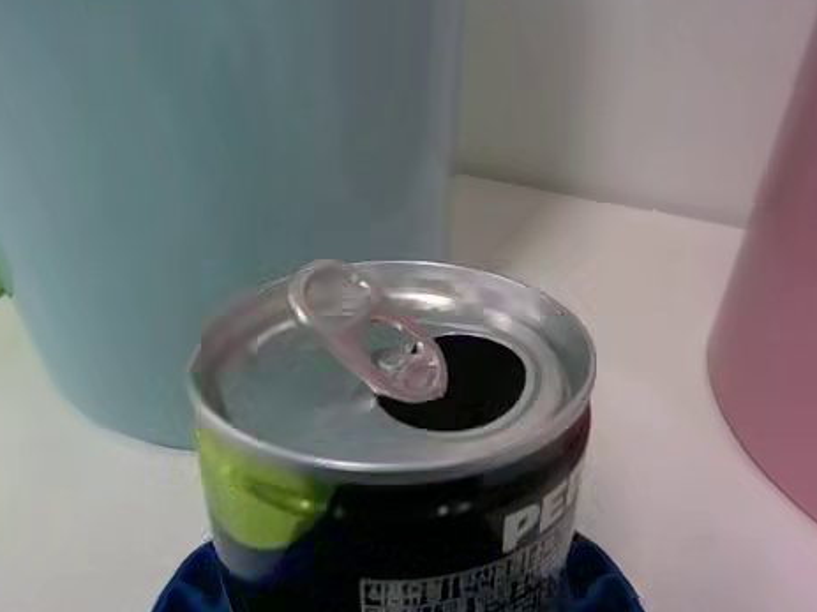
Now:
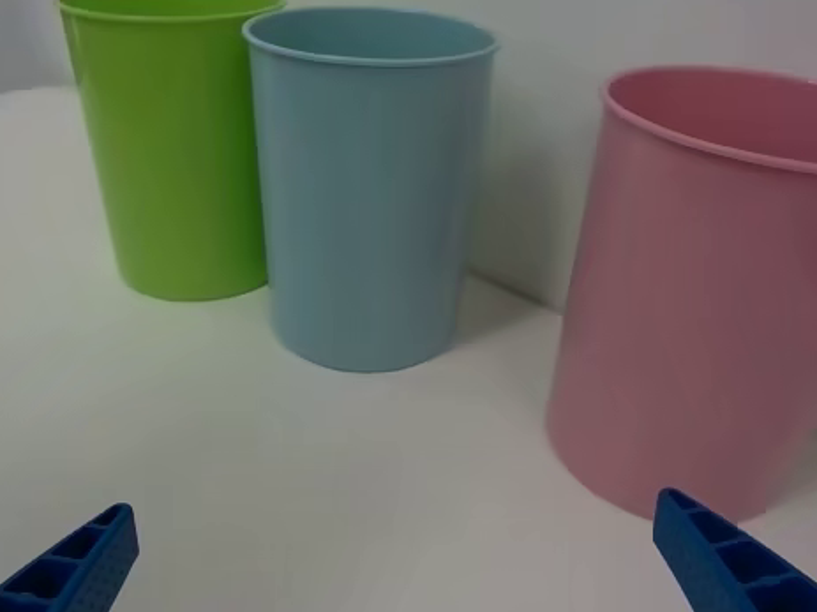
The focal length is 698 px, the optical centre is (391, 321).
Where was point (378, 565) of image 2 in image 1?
out of view
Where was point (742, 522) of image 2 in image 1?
out of view
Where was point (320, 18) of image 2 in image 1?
out of view
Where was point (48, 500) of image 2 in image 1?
out of view
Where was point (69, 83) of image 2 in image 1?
out of view
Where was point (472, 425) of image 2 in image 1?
[597, 506]
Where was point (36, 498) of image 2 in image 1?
out of view
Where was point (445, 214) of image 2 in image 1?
out of view
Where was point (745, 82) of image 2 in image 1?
out of view
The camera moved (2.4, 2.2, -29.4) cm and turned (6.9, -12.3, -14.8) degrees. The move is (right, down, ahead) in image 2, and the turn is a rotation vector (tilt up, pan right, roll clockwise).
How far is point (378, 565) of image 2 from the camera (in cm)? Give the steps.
Match in image 1: out of view, so can't triangulate
Depth by eye: about 36.7 cm
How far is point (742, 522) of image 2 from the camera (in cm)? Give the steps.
Match in image 1: out of view, so can't triangulate
Depth by eye: about 40.1 cm
